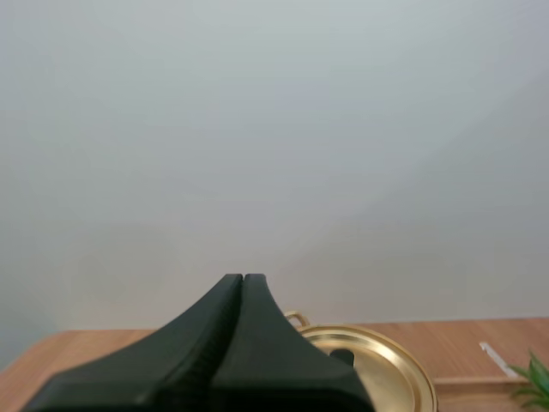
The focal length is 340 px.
I'd like the distance from the camera to the pot near [378, 360]. Give it in m. Its depth is about 0.349 m.
From where this photo was taken, how far away is point [416, 210], in m? About 0.489 m from the camera.
Depth of point [126, 206] from the viewer, in m? Maybe 0.479 m.
Tell me the distance from the viewpoint to point [424, 209]. Give it in m. Around 0.488 m.
Straight-line distance, point [357, 265] to the pot near [378, 360], in m? I get 0.178 m.
So how far is point [126, 206] from point [424, 209], in m? I'd say 0.433 m.
How far back from the lens is point [478, 171], in m? About 0.475 m from the camera.
